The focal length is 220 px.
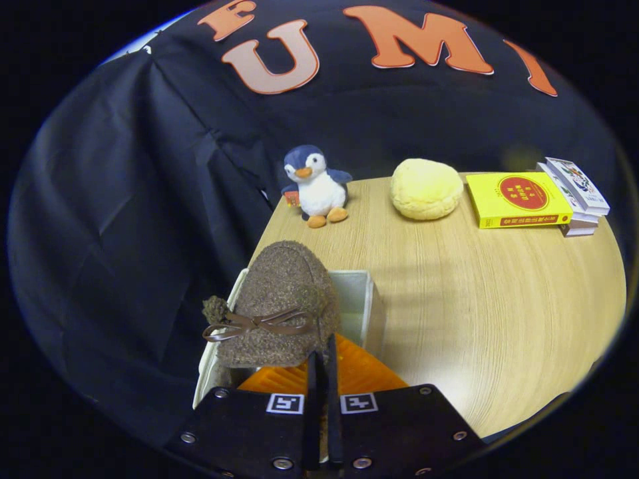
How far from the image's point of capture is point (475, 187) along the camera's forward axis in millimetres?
426

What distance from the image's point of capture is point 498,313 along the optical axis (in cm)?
26.5

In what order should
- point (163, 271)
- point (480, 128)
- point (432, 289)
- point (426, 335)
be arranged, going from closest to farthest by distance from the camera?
point (426, 335), point (432, 289), point (480, 128), point (163, 271)

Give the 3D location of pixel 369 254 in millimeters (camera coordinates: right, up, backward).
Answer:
(109, -37, -466)

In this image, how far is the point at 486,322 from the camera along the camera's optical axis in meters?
0.266

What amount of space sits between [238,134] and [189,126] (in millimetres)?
224

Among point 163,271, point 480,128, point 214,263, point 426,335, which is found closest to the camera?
point 426,335

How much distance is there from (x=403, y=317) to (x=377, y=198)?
370 mm

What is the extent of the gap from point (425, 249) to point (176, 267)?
0.815 m

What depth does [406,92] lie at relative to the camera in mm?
442

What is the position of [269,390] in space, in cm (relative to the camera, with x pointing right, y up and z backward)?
(-2.4, -8.0, -7.7)

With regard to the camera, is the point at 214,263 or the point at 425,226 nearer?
the point at 425,226

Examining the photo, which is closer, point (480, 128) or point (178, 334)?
point (480, 128)

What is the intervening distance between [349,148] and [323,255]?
1.461 ft

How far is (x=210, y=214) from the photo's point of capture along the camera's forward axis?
836 millimetres

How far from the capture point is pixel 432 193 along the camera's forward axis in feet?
1.308

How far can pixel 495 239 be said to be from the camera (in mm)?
357

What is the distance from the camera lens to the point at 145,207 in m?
0.586

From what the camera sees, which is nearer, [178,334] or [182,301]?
[178,334]

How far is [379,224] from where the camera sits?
1.680 feet

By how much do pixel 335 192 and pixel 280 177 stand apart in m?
0.459

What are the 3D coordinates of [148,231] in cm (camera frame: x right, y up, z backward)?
(-60.0, 3.9, -59.7)
